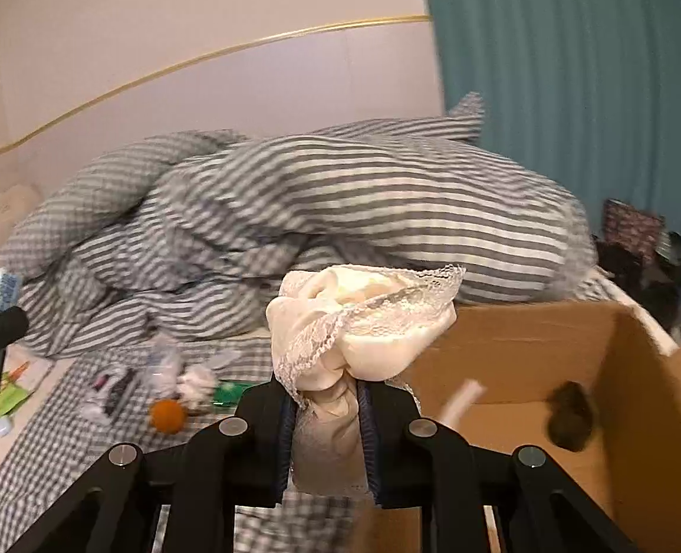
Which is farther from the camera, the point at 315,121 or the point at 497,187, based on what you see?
the point at 315,121

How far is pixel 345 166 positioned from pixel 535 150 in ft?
4.410

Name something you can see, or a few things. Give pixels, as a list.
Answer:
- open brown cardboard box (640, 398)

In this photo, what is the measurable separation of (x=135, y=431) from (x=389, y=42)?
4.512 ft

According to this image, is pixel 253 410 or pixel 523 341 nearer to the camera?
pixel 253 410

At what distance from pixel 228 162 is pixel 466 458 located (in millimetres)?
520

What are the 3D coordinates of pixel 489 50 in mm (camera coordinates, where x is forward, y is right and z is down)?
(1161, 605, -890)

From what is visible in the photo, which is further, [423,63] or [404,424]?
[423,63]

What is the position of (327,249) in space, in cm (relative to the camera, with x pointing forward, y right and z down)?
(56.3, -2.0, -4.2)

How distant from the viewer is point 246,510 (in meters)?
0.353

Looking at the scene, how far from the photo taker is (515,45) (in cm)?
114.2

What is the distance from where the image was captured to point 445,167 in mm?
438

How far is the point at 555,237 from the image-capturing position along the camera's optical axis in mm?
379

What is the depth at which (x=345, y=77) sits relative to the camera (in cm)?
120.1

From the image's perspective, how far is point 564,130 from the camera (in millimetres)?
1345

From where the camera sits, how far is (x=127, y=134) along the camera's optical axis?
128.1 centimetres

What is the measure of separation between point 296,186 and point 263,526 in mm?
419

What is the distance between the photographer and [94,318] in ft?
2.138
